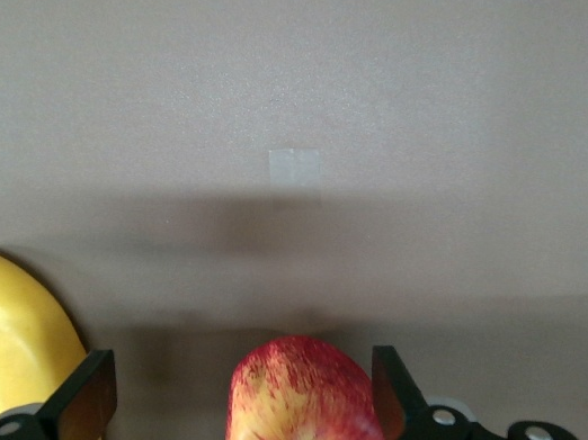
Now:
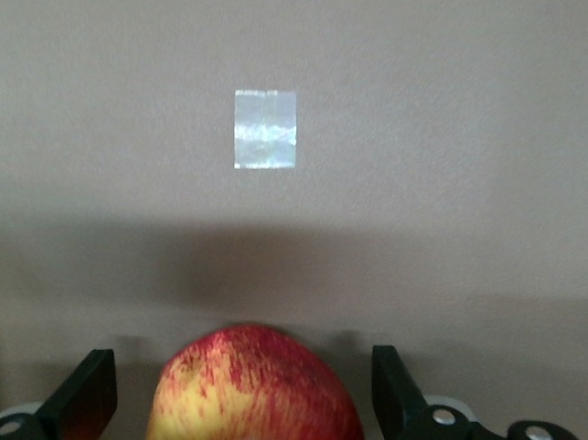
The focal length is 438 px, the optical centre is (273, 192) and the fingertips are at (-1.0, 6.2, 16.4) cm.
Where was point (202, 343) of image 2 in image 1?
[261, 353]
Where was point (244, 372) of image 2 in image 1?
[298, 378]
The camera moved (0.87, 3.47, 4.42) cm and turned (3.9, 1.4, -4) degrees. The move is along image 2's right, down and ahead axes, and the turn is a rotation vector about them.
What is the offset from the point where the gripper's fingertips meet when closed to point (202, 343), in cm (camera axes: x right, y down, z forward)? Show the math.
Same point in image 1: (261, 353)
Lens distortion: small
Corrected for the turn = (261, 353) rotated by (-3.9, -1.4, 4) degrees = (237, 386)
Shift in y = 386 - 343 = 43 px
Pixels from centre = 386 - 192 = 194 px
Depth = (focal length * move down - pixels from centre * move ahead) / shift = (438 * 3.47 - 194 * 4.42) / 43 = (1519.86 - 857.48) / 43 = 662.38 / 43 = 15.4 cm
Right of the camera = (x - centre x) * depth / focal length = (202 - 273) * 15.4 / 438 = -2.5 cm
Down from the camera = (y - centre y) * depth / focal length = (343 - 192) * 15.4 / 438 = 5.3 cm
Offset = (right, down, depth) - fingertips = (-2.5, 5.3, 15.4) - (-1.0, 6.2, 16.4) = (-1.5, -0.9, -1.0) cm
Between the fingers? yes
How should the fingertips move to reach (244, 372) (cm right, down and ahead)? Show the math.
Same point in image 1: (298, 378)
Lens distortion: small
Corrected for the turn = (298, 378) rotated by (-3.9, -1.4, 4) degrees = (273, 415)
Shift in y = 415 - 372 = 43 px
Pixels from centre = 415 - 192 = 223 px
Depth = (focal length * move down - pixels from centre * move ahead) / shift = (438 * 3.47 - 223 * 4.42) / 43 = (1519.86 - 985.66) / 43 = 534.2 / 43 = 12.4 cm
Right of the camera = (x - centre x) * depth / focal length = (244 - 273) * 12.4 / 438 = -0.8 cm
Down from the camera = (y - centre y) * depth / focal length = (372 - 192) * 12.4 / 438 = 5.1 cm
Offset = (right, down, depth) - fingertips = (-0.8, 5.1, 12.4) - (-1.0, 6.2, 16.4) = (0.2, -1.1, -4.0) cm
Between the fingers? maybe
